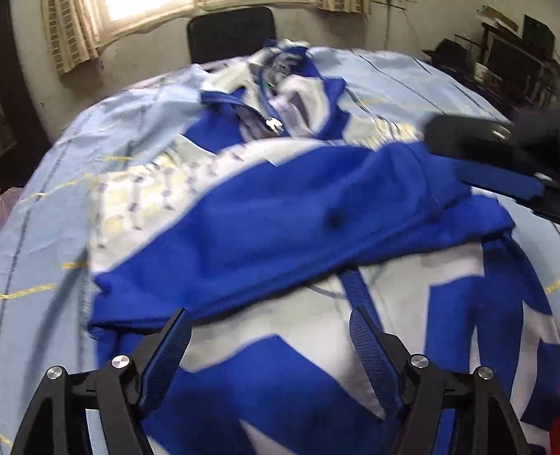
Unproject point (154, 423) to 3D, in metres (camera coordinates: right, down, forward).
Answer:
(-0.066, 0.103, 0.091)

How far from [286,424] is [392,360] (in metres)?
0.059

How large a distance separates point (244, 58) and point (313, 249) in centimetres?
51.6

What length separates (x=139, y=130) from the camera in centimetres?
28.1

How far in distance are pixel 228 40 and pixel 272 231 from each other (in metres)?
1.219

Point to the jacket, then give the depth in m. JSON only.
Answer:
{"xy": [270, 228], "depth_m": 0.147}

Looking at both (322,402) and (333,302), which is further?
(333,302)

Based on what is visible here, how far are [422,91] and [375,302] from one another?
17.10 inches

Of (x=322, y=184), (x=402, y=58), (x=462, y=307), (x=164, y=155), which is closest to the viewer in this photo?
(x=462, y=307)

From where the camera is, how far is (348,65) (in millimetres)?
440

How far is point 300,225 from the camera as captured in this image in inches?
5.76

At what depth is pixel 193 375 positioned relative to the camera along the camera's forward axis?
4.40 inches

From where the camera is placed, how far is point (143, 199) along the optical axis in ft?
0.584

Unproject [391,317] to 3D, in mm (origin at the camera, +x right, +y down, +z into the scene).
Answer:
(64, 50, 128)

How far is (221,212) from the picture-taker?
6.12 inches

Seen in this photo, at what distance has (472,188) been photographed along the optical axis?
0.600ft

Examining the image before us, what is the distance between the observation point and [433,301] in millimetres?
132

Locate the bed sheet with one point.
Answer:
[44, 228]

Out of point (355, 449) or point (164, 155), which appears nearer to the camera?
point (355, 449)
